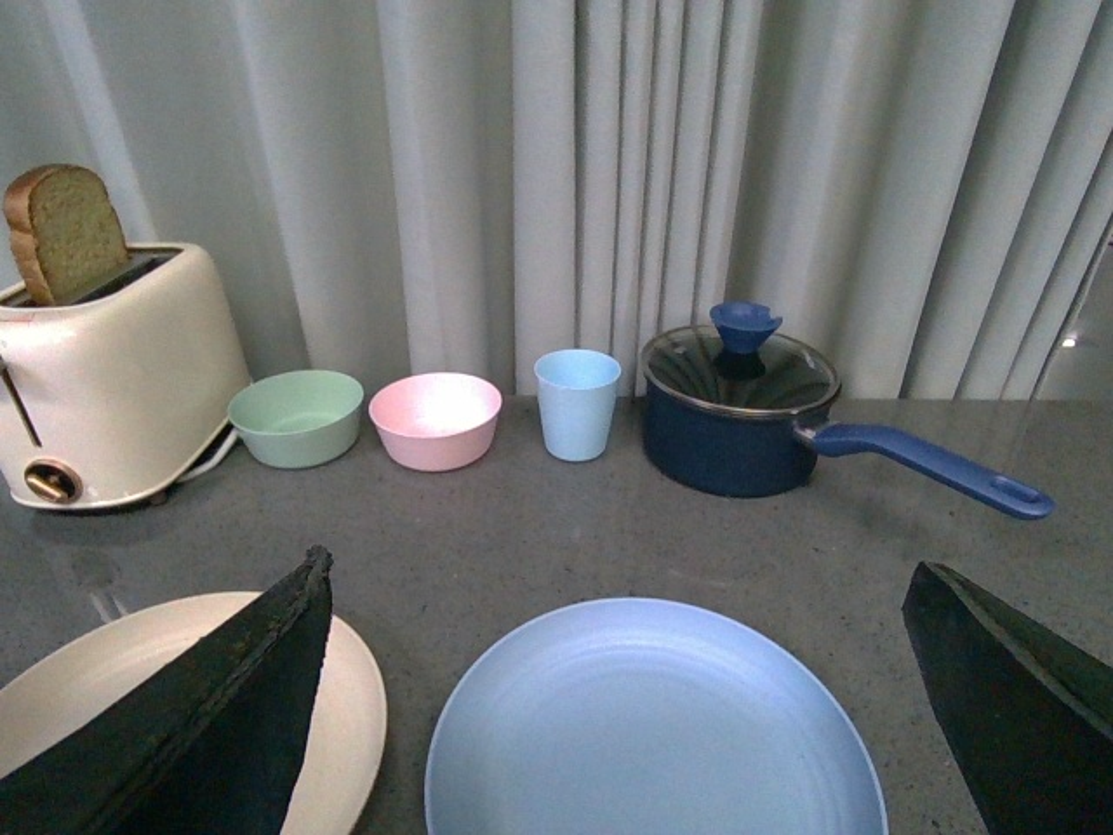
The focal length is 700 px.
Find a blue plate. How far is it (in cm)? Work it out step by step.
Position in the image: (653, 721)
Opposite edges: (440, 715), (847, 715)
Size in pixels = 847 - 440 = 407 px
True size ~ 21.6 cm
Distance = focal length * true size / size in pixels = 700 * 21.6 / 407 = 37.1 cm
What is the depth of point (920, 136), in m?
0.595
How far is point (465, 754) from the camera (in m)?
0.356
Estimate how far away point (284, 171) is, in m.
0.595
